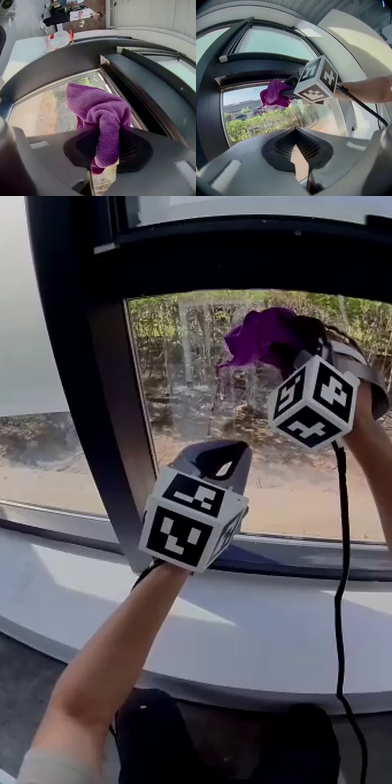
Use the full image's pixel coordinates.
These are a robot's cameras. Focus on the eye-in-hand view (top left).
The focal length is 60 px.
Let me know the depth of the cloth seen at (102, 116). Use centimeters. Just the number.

8.7

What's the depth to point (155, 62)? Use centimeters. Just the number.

10.2

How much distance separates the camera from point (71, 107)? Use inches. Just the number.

4.3

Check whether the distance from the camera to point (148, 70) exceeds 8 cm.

Yes.

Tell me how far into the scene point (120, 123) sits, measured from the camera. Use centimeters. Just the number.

9.1

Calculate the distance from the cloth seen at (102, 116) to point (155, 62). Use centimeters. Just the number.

16.9

